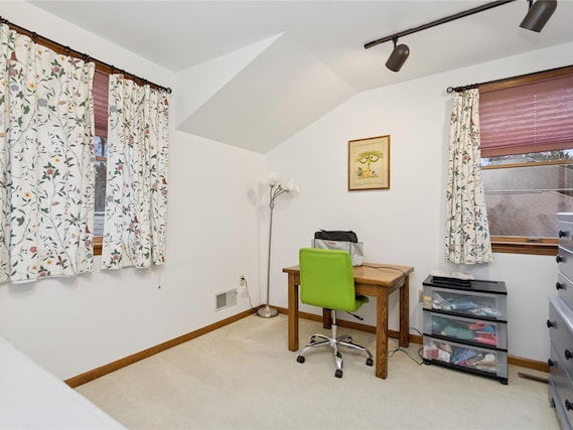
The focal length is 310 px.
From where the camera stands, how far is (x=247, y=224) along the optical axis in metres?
3.71

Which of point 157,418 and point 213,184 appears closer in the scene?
point 157,418

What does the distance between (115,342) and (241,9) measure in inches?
101

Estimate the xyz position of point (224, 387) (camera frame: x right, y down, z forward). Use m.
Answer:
(-0.44, 1.21, 2.14)

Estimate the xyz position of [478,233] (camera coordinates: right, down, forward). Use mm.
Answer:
(1585, 149, 2620)

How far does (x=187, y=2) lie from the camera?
189 cm

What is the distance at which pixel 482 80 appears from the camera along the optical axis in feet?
9.05

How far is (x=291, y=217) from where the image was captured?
3747mm

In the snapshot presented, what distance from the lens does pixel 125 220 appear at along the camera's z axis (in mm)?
2323

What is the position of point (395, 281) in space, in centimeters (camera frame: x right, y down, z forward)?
(84, 52, 244)

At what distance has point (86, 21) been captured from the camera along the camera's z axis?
2.05m

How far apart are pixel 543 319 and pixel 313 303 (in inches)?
71.4

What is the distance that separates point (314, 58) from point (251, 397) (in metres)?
2.66

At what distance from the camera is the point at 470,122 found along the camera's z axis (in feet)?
8.84

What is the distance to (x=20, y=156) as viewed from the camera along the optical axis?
1.75m

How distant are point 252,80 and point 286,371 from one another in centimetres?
239

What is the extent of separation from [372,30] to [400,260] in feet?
6.70

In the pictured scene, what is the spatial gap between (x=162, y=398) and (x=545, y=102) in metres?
3.61

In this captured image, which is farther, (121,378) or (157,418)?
(121,378)

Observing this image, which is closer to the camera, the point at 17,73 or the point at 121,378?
the point at 17,73

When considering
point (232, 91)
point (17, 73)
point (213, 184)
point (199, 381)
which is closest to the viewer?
point (17, 73)

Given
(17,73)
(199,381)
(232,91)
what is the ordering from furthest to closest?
1. (232,91)
2. (199,381)
3. (17,73)

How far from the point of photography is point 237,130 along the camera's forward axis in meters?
3.21
